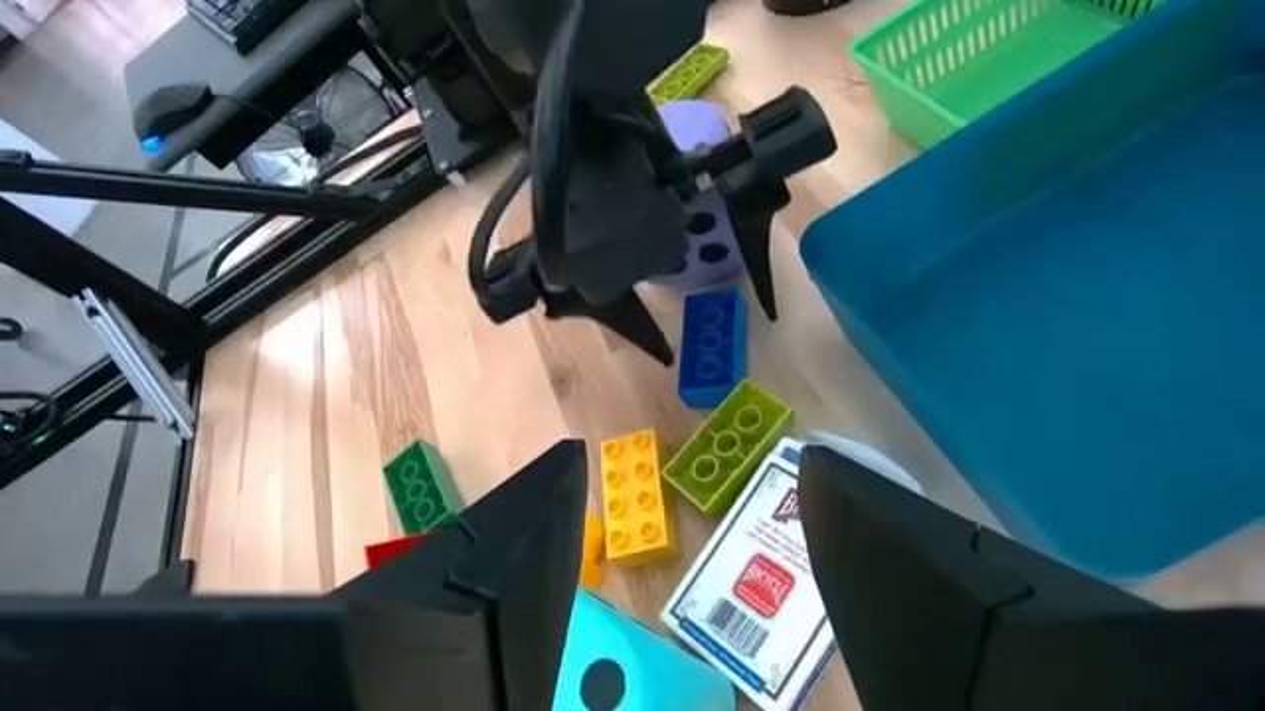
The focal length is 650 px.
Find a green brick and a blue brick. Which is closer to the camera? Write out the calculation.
Green brick: pixel (708, 471), depth ≈ 31.6 cm
Blue brick: pixel (714, 336), depth ≈ 35.1 cm
Comparison: 31.6 < 35.1
Answer: green brick
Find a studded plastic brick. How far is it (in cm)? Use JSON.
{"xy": [639, 534], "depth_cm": 30.4}
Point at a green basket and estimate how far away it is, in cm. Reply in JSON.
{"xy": [959, 52], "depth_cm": 39.0}
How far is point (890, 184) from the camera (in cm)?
29.5
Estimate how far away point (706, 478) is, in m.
0.30
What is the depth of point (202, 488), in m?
0.51
